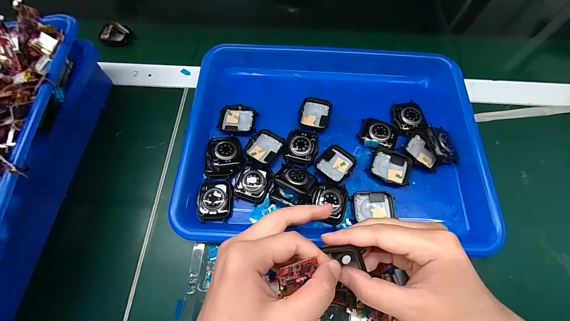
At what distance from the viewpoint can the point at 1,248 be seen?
0.20 m

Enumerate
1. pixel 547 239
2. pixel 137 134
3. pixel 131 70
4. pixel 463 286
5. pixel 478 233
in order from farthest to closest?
pixel 137 134, pixel 131 70, pixel 547 239, pixel 478 233, pixel 463 286

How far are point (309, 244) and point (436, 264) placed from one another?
84mm

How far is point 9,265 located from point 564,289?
0.54 meters

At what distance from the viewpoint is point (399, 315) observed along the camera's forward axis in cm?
16.2

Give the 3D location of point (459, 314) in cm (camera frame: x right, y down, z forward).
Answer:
(11.2, 9.9, 15.5)

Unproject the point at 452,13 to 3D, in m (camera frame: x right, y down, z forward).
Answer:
(1.128, -0.992, 1.625)

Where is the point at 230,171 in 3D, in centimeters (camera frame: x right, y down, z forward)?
(-6.1, 1.2, 27.3)

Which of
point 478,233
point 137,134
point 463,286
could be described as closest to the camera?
point 463,286

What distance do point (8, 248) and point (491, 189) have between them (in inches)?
17.88

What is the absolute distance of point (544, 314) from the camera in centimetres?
24.7

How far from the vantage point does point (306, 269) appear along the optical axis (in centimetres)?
17.2

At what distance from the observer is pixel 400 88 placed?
0.33m

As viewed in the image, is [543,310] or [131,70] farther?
[131,70]

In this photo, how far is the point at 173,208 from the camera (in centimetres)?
24.1

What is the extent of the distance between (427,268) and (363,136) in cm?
16.0

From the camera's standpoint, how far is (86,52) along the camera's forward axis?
0.29 metres

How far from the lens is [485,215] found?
0.24m

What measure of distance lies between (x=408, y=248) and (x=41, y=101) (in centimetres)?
33.3

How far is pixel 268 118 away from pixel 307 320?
217 millimetres

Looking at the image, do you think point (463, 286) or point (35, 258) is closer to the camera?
point (463, 286)

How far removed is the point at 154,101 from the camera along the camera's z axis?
1.604ft

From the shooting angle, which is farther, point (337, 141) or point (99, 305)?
point (99, 305)
